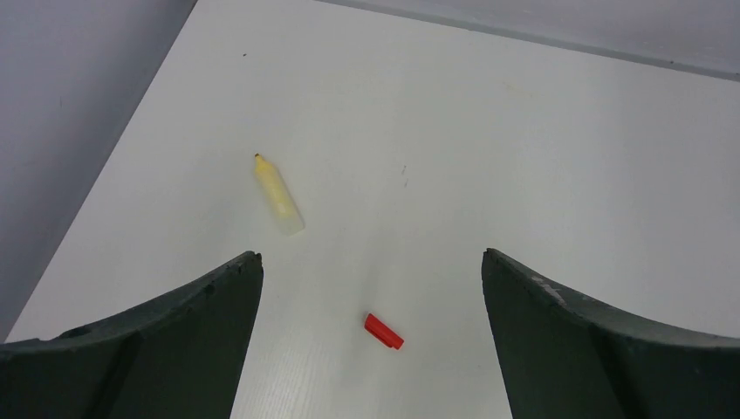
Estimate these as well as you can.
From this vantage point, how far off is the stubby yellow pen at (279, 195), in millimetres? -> About 399 mm
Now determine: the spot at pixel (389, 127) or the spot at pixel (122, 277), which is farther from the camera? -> The spot at pixel (389, 127)
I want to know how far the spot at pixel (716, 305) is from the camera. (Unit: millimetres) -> About 385 mm
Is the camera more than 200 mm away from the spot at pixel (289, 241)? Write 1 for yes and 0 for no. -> 1
